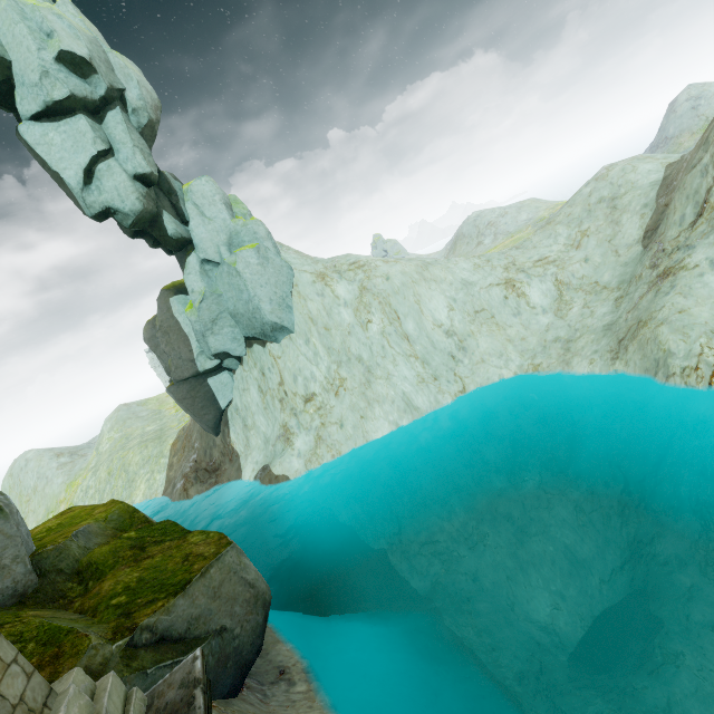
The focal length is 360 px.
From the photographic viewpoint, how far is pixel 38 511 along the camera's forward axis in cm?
4519

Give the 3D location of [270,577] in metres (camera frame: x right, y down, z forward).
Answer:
(-4.84, 12.33, 19.98)

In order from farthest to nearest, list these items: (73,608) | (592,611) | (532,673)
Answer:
(592,611), (532,673), (73,608)

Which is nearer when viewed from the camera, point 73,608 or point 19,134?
point 73,608

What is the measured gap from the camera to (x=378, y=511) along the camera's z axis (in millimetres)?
20078

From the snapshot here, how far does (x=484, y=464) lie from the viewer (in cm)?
1972

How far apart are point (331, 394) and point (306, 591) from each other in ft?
36.1

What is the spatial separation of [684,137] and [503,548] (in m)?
43.9

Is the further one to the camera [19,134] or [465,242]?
[465,242]

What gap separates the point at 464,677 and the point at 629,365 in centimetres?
1366

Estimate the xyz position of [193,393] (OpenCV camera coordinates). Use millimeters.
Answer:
(-12397, 2750, 27078)

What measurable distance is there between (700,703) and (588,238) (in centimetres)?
2053

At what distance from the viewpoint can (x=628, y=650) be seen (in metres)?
12.9

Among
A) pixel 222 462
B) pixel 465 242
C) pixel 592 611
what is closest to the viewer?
pixel 592 611

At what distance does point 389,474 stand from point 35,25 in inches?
1118

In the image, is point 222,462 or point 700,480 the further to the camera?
point 222,462

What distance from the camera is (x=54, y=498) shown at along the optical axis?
4438 cm

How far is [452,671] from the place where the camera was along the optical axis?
39.0 ft

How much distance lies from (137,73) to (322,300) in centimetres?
1650

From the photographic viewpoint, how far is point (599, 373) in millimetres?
16625

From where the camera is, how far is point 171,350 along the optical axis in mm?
26141

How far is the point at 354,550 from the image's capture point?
19.7m

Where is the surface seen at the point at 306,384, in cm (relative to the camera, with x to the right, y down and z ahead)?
(-340, 183, 2391)
